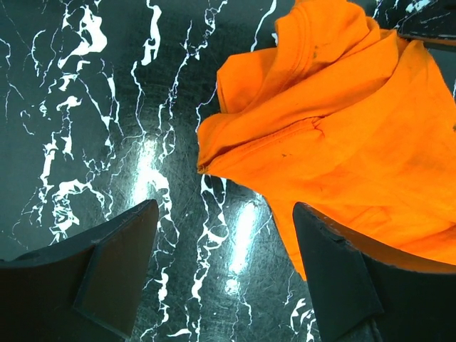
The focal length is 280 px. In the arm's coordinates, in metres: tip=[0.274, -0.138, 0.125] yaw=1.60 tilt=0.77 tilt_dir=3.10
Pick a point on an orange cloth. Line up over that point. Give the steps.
Orange cloth: pixel (336, 120)
Where the gripper would land: (218, 182)
Offset right in the picture ≈ 0.081 m
Offset up in the picture ≈ 0.053 m
Picture right, in the arm's axes = (cos(yaw), sin(yaw)) = (cos(1.60), sin(1.60)) = (-0.029, 1.000)
Picture up, in the arm's axes = (-sin(yaw), cos(yaw)) = (-1.000, -0.029)
Move = offset right · picture right + offset up · picture up = 0.081 · (-0.029, 1.000) + 0.053 · (-1.000, -0.029) = (-0.055, 0.079) m
Goal = tip + move = (0.274, -0.138) + (-0.055, 0.079) = (0.219, -0.059) m
Distance to move = √((-0.055)² + 0.079²) = 0.096 m
Lined up to begin with (within 0.02 m)? 0.096 ≥ 0.02, so no
